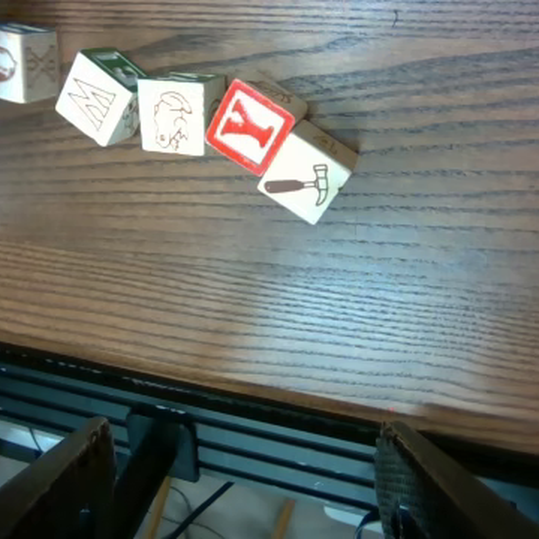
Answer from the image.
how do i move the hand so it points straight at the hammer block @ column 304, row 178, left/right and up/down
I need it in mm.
25 millimetres right and 21 millimetres up
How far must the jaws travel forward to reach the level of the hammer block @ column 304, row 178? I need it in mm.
about 128 millimetres
